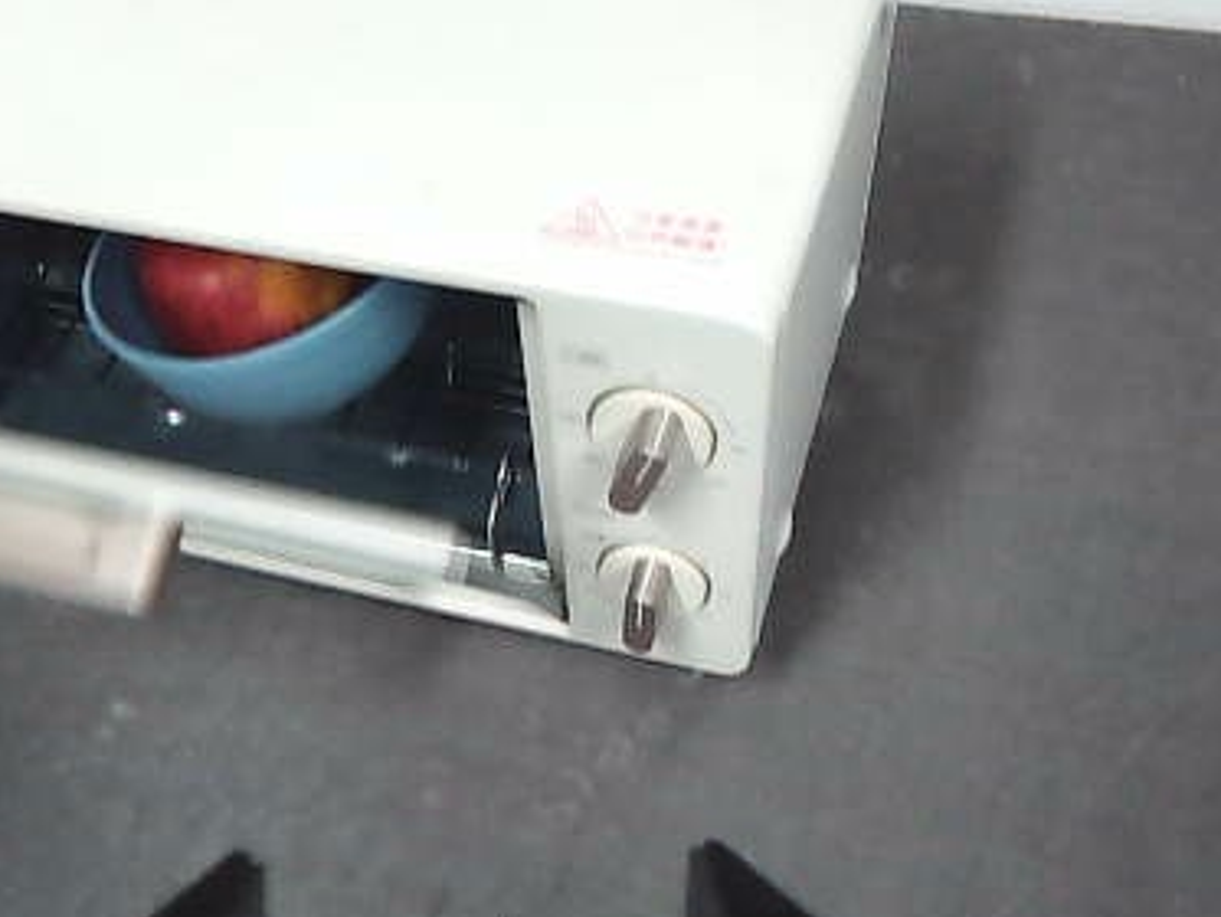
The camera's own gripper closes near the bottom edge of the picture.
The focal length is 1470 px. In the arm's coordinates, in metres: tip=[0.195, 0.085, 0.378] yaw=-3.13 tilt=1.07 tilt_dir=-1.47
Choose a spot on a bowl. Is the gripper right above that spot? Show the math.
Bowl: pixel (253, 365)
Where the gripper would land: below the picture
Offset right in the picture: about -0.098 m
Offset up in the picture: about 0.278 m
Picture right, in the arm's axes = (cos(yaw), sin(yaw)) = (cos(-3.13), sin(-3.13)) = (-1.000, -0.012)
Picture up, in the arm's axes = (-sin(yaw), cos(yaw)) = (0.012, -1.000)
Move = offset right * picture right + offset up * picture up = -0.098 * (-1.000, -0.012) + 0.278 * (0.012, -1.000) = (0.101, -0.277) m
Goal = tip + move = (0.195, 0.085) + (0.101, -0.277) = (0.296, -0.192) m
Length of the move = sqrt(0.101^2 + (-0.277)^2) = 0.295 m
Lined up (within 0.02 m)? 0.295 >= 0.02, so no
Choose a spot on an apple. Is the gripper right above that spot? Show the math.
Apple: pixel (240, 289)
Where the gripper would land: below the picture
Offset right in the picture: about -0.099 m
Offset up in the picture: about 0.293 m
Picture right, in the arm's axes = (cos(yaw), sin(yaw)) = (cos(-3.13), sin(-3.13)) = (-1.000, -0.012)
Picture up, in the arm's axes = (-sin(yaw), cos(yaw)) = (0.012, -1.000)
Move = offset right * picture right + offset up * picture up = -0.099 * (-1.000, -0.012) + 0.293 * (0.012, -1.000) = (0.103, -0.292) m
Goal = tip + move = (0.195, 0.085) + (0.103, -0.292) = (0.298, -0.207) m
Length of the move = sqrt(0.103^2 + (-0.292)^2) = 0.310 m
Lined up (within 0.02 m)? 0.310 >= 0.02, so no
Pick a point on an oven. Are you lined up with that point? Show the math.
Oven: pixel (315, 27)
Where the gripper would land: below the picture
Offset right in the picture: about -0.068 m
Offset up in the picture: about 0.352 m
Picture right, in the arm's axes = (cos(yaw), sin(yaw)) = (cos(-3.13), sin(-3.13)) = (-1.000, -0.012)
Picture up, in the arm's axes = (-sin(yaw), cos(yaw)) = (0.012, -1.000)
Move = offset right * picture right + offset up * picture up = -0.068 * (-1.000, -0.012) + 0.352 * (0.012, -1.000) = (0.072, -0.351) m
Goal = tip + move = (0.195, 0.085) + (0.072, -0.351) = (0.267, -0.266) m
Length of the move = sqrt(0.072^2 + (-0.351)^2) = 0.358 m
Lined up (within 0.02 m)? 0.358 >= 0.02, so no
